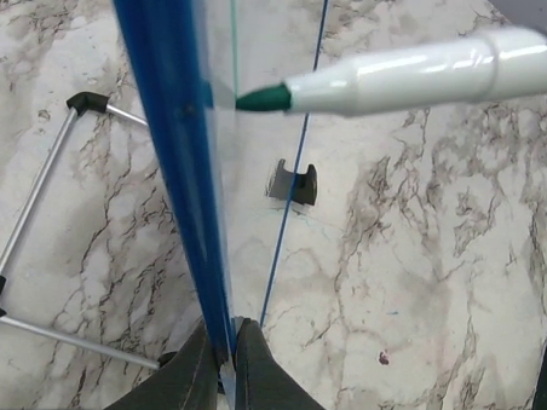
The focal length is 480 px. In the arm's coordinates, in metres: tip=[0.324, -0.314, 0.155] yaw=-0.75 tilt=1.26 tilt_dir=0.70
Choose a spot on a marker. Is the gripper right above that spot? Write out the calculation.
Marker: at (517, 61)
Spot straight below the gripper: (150, 384)
Offset right in the image ≈ 0.003 m
Offset up in the image ≈ 0.014 m
Image right, in the arm's axes = (cos(yaw), sin(yaw)) = (cos(-0.75), sin(-0.75)) = (0.732, -0.682)
Image up, in the arm's axes = (-sin(yaw), cos(yaw)) = (0.682, 0.732)
Move = offset right · image right + offset up · image up = 0.003 · (0.732, -0.682) + 0.014 · (0.682, 0.732) = (0.012, 0.008) m
Goal = tip + move = (0.324, -0.314) + (0.012, 0.008) = (0.336, -0.306) m
Distance to move = √(0.012² + 0.008²) = 0.014 m
Lined up (within 0.02 m)? 0.014 < 0.02, so yes
